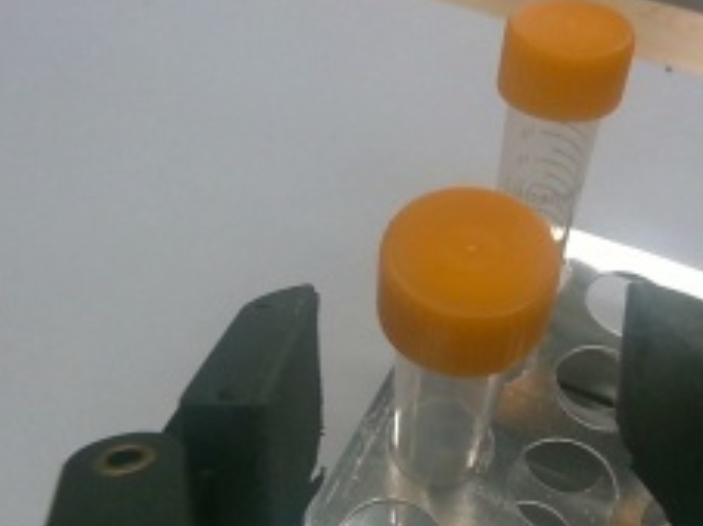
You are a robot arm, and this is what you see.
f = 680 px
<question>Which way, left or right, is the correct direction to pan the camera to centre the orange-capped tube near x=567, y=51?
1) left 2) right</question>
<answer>2</answer>
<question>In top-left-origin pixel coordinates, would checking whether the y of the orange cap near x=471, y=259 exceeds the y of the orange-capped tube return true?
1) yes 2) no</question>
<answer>1</answer>
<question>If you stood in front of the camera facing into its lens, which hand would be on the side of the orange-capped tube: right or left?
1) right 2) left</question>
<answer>2</answer>
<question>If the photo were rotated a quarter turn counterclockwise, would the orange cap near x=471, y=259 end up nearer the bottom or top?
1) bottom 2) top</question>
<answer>2</answer>
